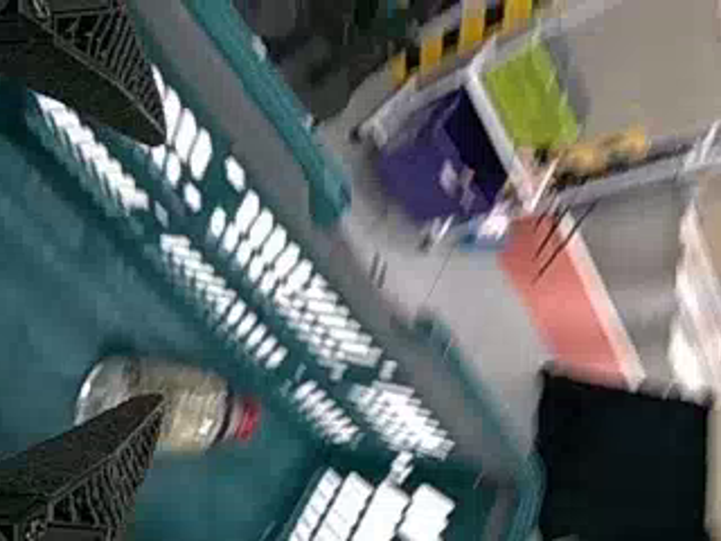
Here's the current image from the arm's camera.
Where along the depth axis is the surface at column 539, row 242, counting from the camera?
Answer: 112.4 inches.
Need depth of the surface at column 357, row 309 from the camera.
Answer: 12.4 inches.
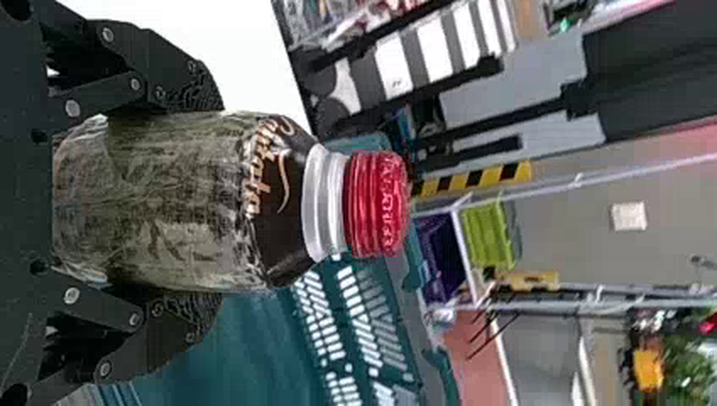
Where along the depth axis is the surface at column 388, row 342, counting from the camera?
Answer: 18.2 inches.
Need depth of the surface at column 355, row 285 from the camera.
Answer: 18.2 inches.
